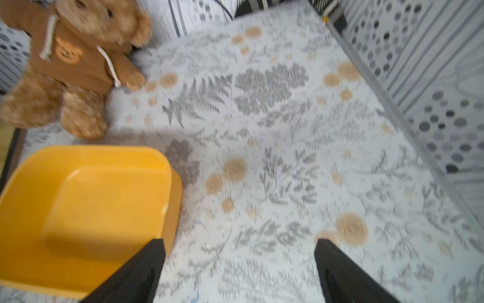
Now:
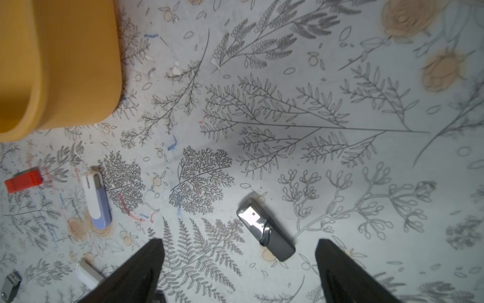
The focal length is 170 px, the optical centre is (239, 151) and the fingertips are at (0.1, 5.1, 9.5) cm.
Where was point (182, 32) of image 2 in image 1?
[216, 225]
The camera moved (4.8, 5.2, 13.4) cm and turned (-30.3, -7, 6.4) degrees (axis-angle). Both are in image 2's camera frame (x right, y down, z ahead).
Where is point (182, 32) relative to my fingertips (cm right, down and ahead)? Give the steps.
In image 1: (216, 225)
Lens distortion: small, but non-square pixels can throw off triangulation
Depth by eye ≈ 13.8 cm
Right of the camera ≈ -4.7 cm
Down from the camera ≈ -9.0 cm
From the fingertips = (right, down, depth) − fingertips = (-4.7, -9.0, 13.8) − (0.1, 5.1, 9.5) = (-4.8, -14.1, 4.3) cm
Between the fingers? no
